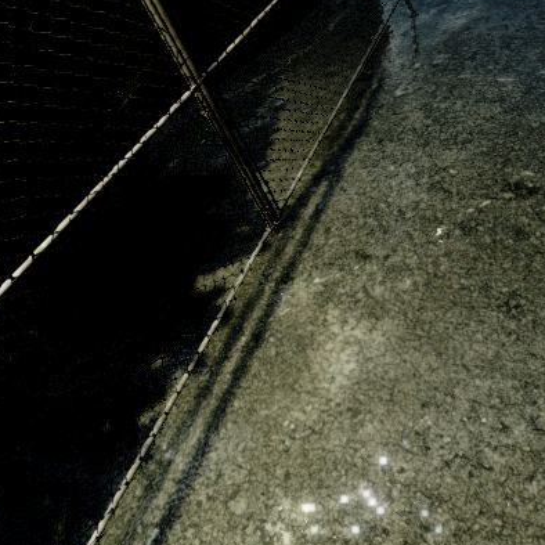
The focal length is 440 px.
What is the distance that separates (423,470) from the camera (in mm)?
2392

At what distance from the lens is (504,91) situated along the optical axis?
407 cm

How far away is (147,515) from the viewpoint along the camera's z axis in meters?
2.74

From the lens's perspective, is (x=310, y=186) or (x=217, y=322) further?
(x=310, y=186)

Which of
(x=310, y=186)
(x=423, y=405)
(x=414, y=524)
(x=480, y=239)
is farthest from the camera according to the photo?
(x=310, y=186)

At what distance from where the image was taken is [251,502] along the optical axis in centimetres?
258

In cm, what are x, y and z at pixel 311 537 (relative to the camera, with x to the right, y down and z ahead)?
(18, 126, 238)

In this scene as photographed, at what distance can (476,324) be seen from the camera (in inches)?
109

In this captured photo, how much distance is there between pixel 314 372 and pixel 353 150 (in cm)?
237

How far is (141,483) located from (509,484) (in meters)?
2.01

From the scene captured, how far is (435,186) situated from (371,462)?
2119 mm

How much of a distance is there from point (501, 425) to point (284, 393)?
1169 millimetres

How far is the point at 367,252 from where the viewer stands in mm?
3364

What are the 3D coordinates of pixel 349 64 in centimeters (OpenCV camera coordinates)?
(102, -280, 563)

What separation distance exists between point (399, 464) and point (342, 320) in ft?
3.00

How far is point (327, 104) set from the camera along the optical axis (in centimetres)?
514

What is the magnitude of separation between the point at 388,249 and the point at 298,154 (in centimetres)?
184

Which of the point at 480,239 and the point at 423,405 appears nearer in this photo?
the point at 423,405

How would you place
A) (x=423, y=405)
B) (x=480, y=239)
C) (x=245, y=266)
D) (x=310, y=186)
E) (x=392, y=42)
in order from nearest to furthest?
1. (x=423, y=405)
2. (x=480, y=239)
3. (x=245, y=266)
4. (x=310, y=186)
5. (x=392, y=42)

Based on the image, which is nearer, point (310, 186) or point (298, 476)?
point (298, 476)

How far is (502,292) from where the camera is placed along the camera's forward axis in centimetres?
287

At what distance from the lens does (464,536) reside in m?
2.23

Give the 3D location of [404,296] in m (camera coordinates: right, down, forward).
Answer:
(0.85, 0.13, 2.99)
